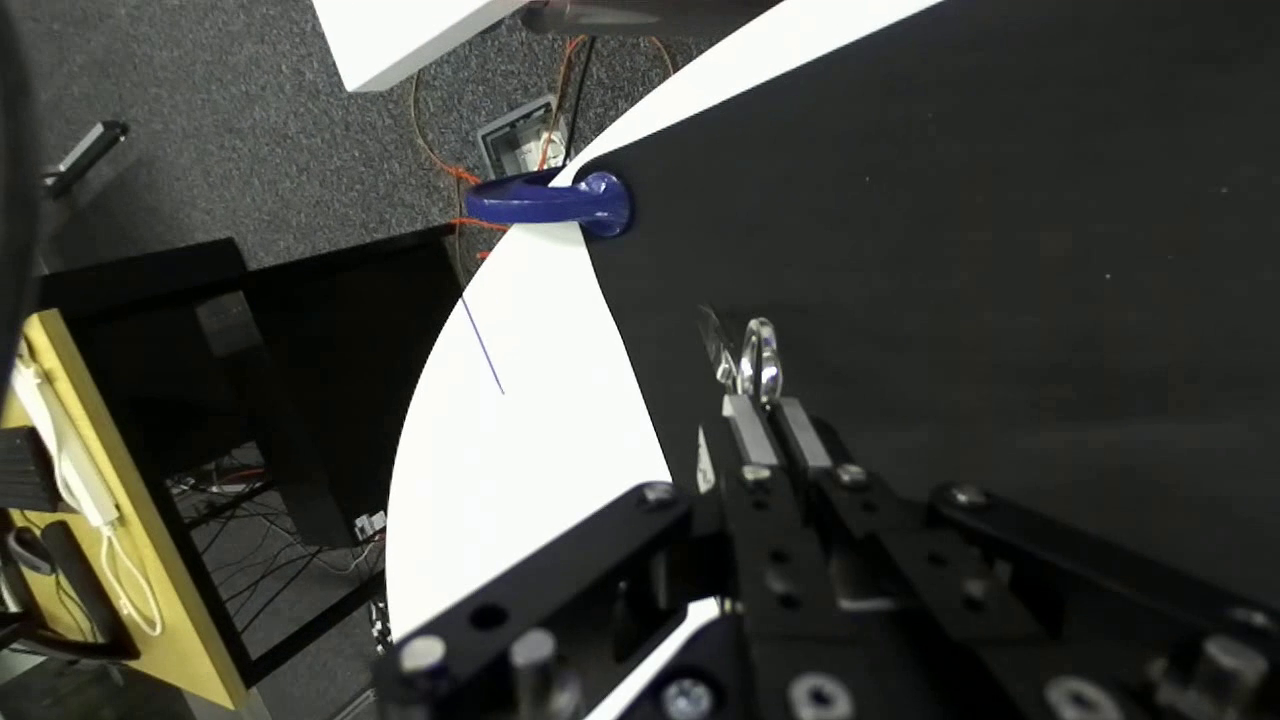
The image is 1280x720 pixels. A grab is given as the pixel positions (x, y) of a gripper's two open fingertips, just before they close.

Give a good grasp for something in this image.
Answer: [[547, 161], [558, 236]]

